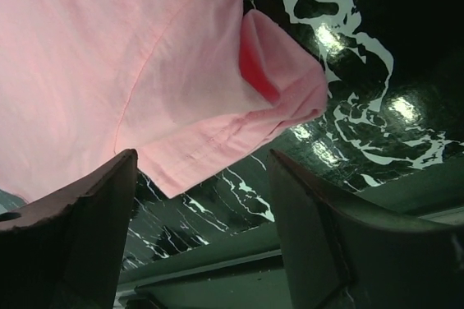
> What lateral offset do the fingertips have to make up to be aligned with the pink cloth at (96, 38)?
Left by 7 cm.
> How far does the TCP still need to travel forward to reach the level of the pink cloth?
9 cm.
